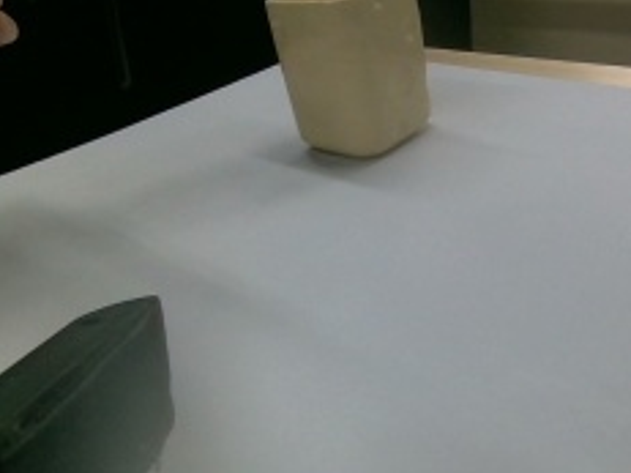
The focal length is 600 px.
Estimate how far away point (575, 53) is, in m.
1.56
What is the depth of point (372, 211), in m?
0.36
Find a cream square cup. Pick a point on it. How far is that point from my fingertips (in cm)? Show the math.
Where the fingertips would meet: pixel (444, 312), depth: about 11.2 cm
Cream square cup: pixel (345, 17), depth: about 36.4 cm
Ahead = object depth - fingertip depth = 36.4 - 11.2 = 25.2 cm
Right of the fingertips: about -4.1 cm
Down from the fingertips: about -16.6 cm
Straight-line distance = sqrt(ahead^2 + right^2 + down^2) = sqrt(25.2^2 + (-4.1)^2 + (-16.6)^2) = 30.5 cm
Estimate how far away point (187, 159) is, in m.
0.49
